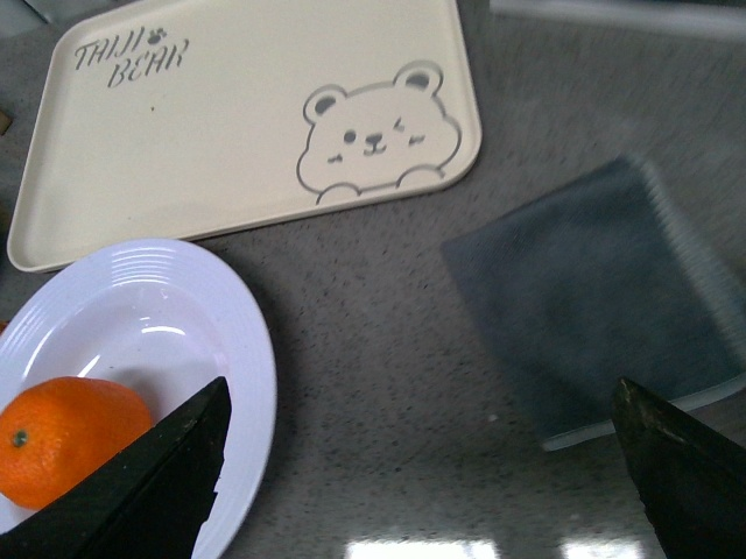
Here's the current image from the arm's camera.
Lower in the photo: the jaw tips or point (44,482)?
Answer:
Point (44,482)
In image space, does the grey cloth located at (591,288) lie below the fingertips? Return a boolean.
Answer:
False
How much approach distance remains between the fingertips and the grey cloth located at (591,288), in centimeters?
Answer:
13.2 centimeters
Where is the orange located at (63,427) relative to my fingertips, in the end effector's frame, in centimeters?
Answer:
Left by 16.3 centimeters, then down by 10.7 centimeters, then forward by 8.6 centimeters
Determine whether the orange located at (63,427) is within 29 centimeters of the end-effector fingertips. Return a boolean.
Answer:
True
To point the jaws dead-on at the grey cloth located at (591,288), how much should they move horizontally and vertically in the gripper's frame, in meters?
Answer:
Right by 0.105 meters, then down by 0.052 meters
